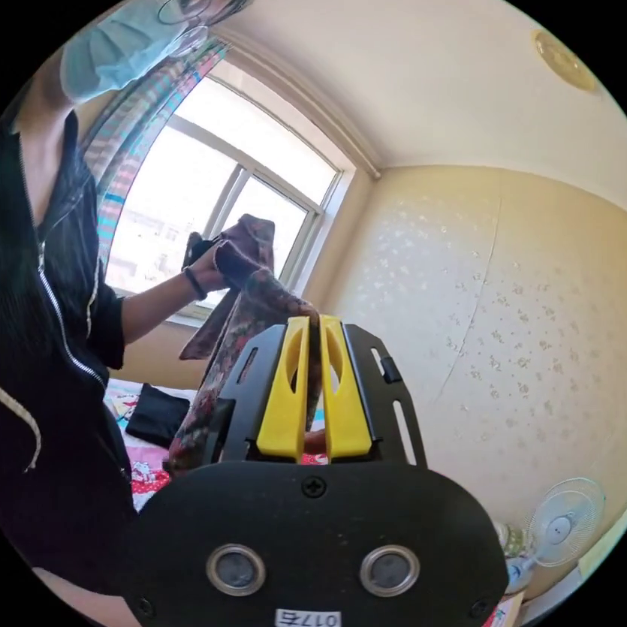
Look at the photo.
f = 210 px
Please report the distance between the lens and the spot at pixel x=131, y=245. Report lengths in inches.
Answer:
About 43.7 in.
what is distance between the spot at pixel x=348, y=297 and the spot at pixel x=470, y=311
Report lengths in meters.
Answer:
Looks like 1.048 m.
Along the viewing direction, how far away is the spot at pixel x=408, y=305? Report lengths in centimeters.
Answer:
149.3 cm, roughly.
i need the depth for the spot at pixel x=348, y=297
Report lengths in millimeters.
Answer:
That's 1920 mm.
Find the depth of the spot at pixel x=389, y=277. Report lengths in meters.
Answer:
Around 1.661 m.
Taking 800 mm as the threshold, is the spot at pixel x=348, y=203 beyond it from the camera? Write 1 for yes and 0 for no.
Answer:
1
